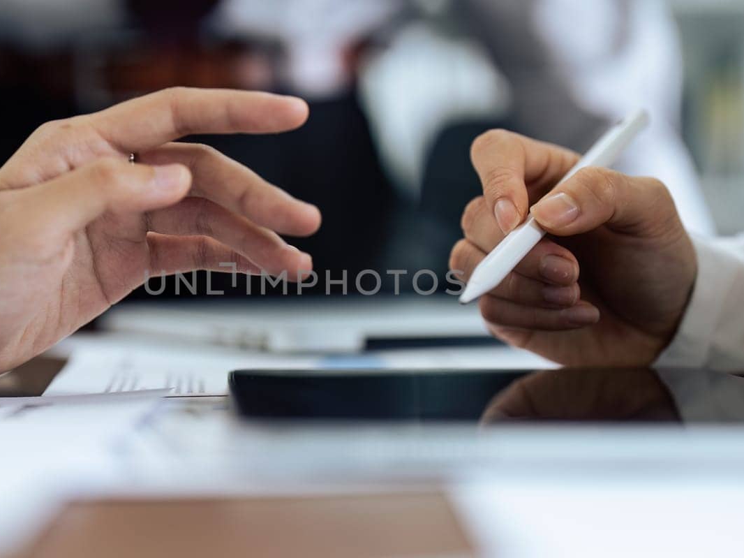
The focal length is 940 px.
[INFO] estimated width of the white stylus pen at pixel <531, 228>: 0.8 centimetres
